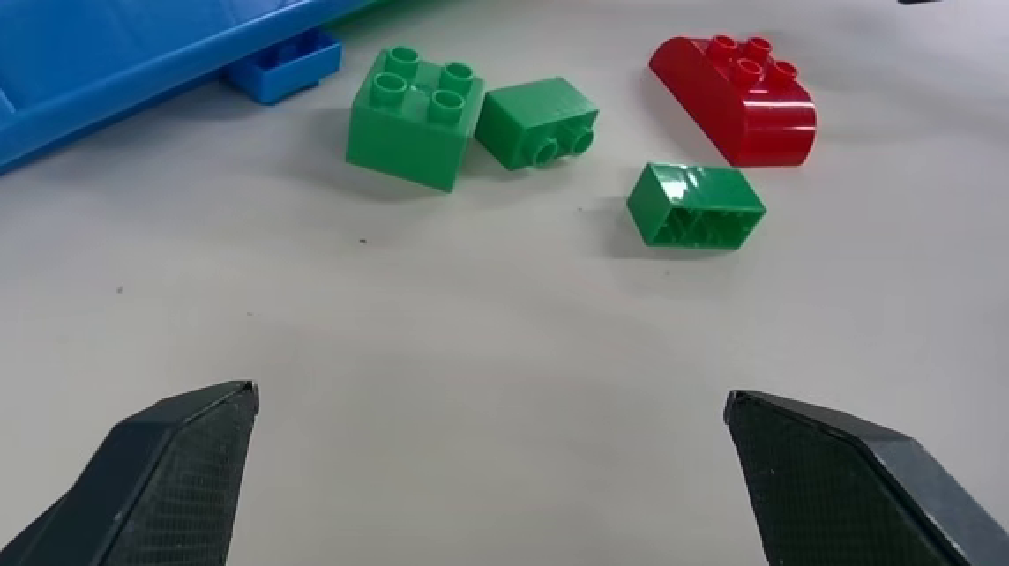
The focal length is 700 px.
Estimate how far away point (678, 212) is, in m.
0.192
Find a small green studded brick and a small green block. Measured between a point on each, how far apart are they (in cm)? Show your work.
Small green studded brick: at (415, 111), depth ≈ 18.2 cm
Small green block: at (681, 205), depth ≈ 18.3 cm
Gap in the image plane ≈ 7.4 cm
Depth gap = 18.3 - 18.2 = 0.1 cm
Distance = √(gap in the image plane² + depth gap²) = √(7.4² + 0.1²) = 7.4 cm
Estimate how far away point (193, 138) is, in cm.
18.7
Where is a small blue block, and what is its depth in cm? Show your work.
Location: (293, 64)
Edges: (240, 89), (339, 44)
Span in the image = √((339 - 240)² + (89 - 44)²) = 109 px
Real span ≈ 3.2 cm
Distance from the camera = focal length · real span / span in the image = 700 · 3.2 / 109 = 20.6 cm
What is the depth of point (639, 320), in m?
0.175
